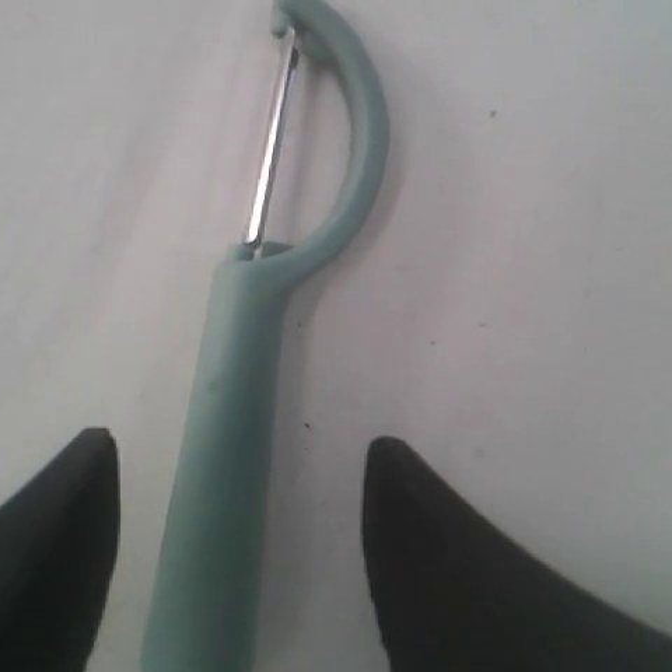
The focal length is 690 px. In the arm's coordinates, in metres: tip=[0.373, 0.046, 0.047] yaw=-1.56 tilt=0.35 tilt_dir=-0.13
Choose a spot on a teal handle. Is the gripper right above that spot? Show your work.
Teal handle: pixel (234, 420)
Where the gripper would land: (232, 456)
Error right in the image: about 0.000 m
Error up in the image: about 0.008 m
Image right, in the arm's axes = (cos(yaw), sin(yaw)) = (cos(-1.56), sin(-1.56)) = (0.011, -1.000)
Image up, in the arm's axes = (-sin(yaw), cos(yaw)) = (1.000, 0.011)
Move = error right * image right + error up * image up = 0.000 * (0.011, -1.000) + 0.008 * (1.000, 0.011) = (0.008, 0.000) m
Target = tip + move = (0.373, 0.046) + (0.008, 0.000) = (0.381, 0.046) m
Length of the move = sqrt(0.008^2 + 0.000^2) = 0.008 m
Lined up (within 0.02 m)? 0.008 < 0.02, so yes
